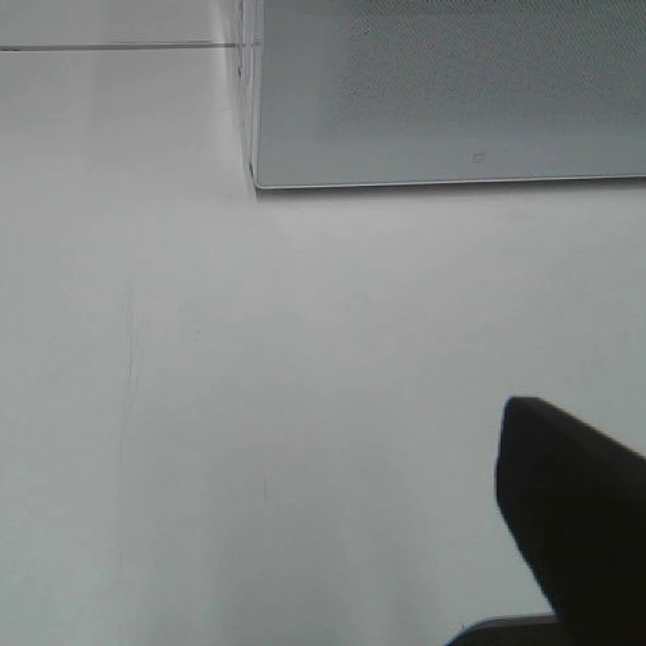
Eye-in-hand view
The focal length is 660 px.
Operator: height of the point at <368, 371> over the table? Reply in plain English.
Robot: The point at <368, 371> is 0.000 m above the table.
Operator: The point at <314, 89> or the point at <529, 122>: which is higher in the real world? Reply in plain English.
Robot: Of the point at <314, 89> and the point at <529, 122>, the point at <314, 89> is higher.
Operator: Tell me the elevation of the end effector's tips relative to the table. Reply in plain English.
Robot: To bring its tips level with the table, the hand must descend 0.246 m.
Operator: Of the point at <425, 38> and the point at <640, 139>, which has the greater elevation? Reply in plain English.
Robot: Of the point at <425, 38> and the point at <640, 139>, the point at <425, 38> is higher.
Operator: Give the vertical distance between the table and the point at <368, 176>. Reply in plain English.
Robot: Measured up from the table, the point at <368, 176> is at 0.022 m.
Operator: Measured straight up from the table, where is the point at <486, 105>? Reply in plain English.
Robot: The point at <486, 105> is 0.082 m above the table.
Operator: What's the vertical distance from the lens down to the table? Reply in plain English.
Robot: The lens's height over the table is 0.359 m.
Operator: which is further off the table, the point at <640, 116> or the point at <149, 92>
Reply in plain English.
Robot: The one that's higher is the point at <640, 116>.
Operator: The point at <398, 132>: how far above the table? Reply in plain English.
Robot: Measured up from the table, the point at <398, 132> is at 0.062 m.
